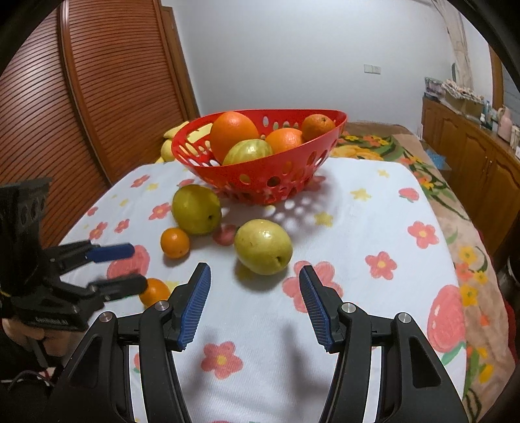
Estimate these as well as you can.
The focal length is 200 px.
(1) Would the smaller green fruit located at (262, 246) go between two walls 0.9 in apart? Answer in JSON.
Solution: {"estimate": false}
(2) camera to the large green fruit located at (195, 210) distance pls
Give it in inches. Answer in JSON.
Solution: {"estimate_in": 8.1}
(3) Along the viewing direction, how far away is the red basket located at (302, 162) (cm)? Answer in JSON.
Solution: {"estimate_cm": 18.4}
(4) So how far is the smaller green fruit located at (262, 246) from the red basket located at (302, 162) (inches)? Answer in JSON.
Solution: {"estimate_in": 3.5}
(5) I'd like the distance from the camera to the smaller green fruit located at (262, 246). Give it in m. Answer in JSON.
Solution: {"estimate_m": 0.160}
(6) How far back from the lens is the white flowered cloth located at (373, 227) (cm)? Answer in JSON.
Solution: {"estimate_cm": 20.2}
